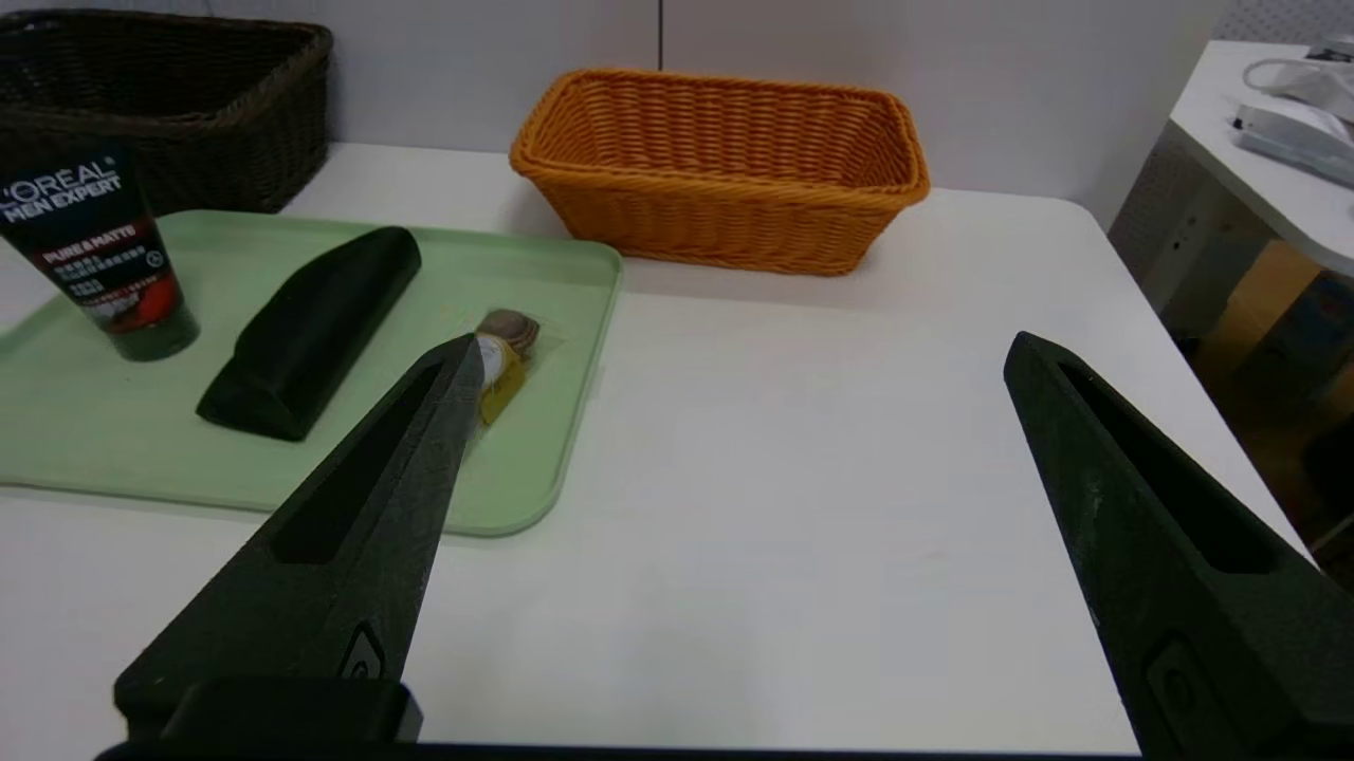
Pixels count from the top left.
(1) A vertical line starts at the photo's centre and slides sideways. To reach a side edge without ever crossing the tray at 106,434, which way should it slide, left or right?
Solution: right
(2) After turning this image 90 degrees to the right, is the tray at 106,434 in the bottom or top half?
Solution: top
